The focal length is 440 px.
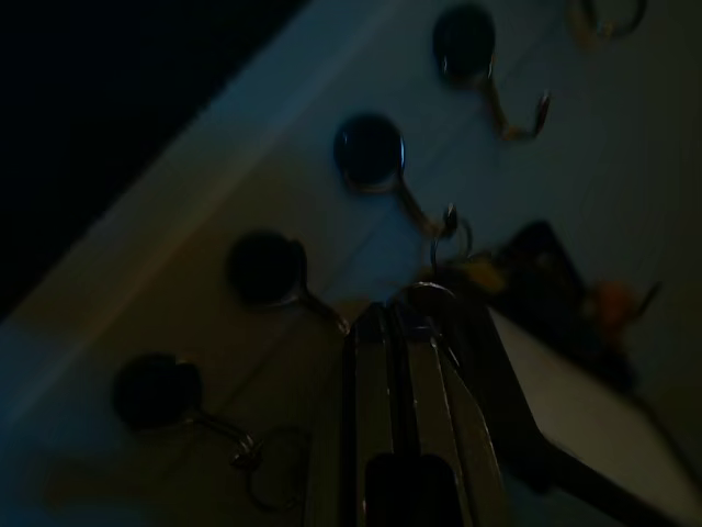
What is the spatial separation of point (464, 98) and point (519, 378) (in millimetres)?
83

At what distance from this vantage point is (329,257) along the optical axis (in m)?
0.126

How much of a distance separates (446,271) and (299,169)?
0.184 feet

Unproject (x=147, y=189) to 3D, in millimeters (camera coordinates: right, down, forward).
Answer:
(-50, -18, 107)

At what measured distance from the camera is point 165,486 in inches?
4.74

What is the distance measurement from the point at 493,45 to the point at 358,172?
55mm

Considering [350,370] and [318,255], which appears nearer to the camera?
[350,370]

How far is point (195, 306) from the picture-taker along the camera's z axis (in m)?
0.115

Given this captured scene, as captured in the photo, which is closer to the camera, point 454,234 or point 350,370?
point 350,370

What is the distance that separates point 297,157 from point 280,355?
0.056 metres

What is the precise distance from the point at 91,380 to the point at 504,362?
0.331 ft

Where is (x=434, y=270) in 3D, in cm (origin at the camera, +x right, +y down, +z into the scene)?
(2.7, 0.2, 14.0)

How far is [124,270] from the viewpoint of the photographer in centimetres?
10.8

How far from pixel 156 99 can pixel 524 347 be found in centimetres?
11.0

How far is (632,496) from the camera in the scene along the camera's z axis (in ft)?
0.302

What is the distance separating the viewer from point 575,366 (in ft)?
0.419

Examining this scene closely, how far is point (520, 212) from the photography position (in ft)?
0.497

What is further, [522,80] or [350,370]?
[522,80]

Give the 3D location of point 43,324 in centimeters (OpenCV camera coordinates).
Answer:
(-7.4, 1.5, 10.4)

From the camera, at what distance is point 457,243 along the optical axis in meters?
0.142

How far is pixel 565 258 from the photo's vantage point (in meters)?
0.167
